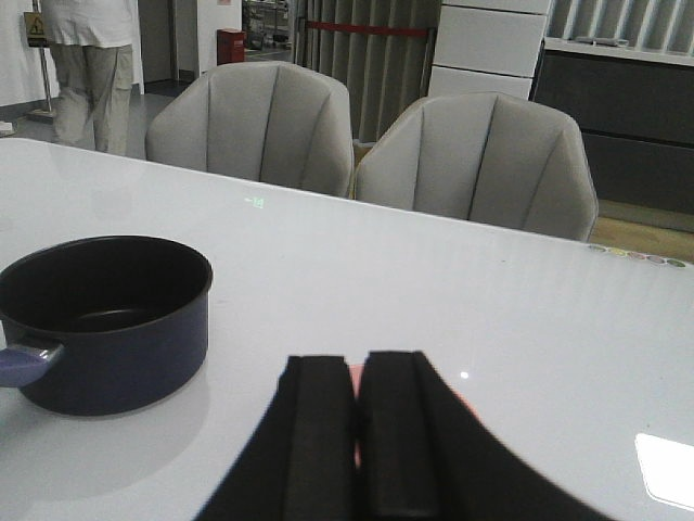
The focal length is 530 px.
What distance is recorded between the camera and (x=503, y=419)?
0.471 meters

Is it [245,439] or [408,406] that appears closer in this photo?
[408,406]

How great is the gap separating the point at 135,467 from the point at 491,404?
0.993 ft

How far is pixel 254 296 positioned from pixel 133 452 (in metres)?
0.239

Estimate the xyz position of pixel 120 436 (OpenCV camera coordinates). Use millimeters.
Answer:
(-179, 146, 417)

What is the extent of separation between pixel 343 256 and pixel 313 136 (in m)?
0.494

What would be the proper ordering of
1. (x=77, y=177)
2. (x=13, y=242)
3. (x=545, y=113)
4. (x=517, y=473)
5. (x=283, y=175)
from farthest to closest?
1. (x=283, y=175)
2. (x=545, y=113)
3. (x=77, y=177)
4. (x=13, y=242)
5. (x=517, y=473)

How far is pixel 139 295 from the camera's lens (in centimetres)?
55.6

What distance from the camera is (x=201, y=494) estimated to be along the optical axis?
37.8 centimetres

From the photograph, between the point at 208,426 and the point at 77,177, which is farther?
the point at 77,177

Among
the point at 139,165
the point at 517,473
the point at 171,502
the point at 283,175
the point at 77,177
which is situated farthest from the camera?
the point at 283,175

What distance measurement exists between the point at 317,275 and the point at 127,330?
30.8 cm

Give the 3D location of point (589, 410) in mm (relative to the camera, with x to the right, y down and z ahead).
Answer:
(219, 148, 493)

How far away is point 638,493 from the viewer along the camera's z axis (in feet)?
1.355

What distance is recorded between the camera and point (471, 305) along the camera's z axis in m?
0.639

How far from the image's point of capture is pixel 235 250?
0.723m

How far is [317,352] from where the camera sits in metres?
0.535

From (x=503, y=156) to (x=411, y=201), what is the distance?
0.208m

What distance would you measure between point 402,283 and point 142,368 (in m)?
0.346

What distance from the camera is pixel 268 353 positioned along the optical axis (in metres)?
0.526

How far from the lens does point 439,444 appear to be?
0.265 ft

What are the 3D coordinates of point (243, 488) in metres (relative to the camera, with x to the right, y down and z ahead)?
(-0.015, 0.032, 0.072)

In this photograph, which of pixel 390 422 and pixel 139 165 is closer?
pixel 390 422
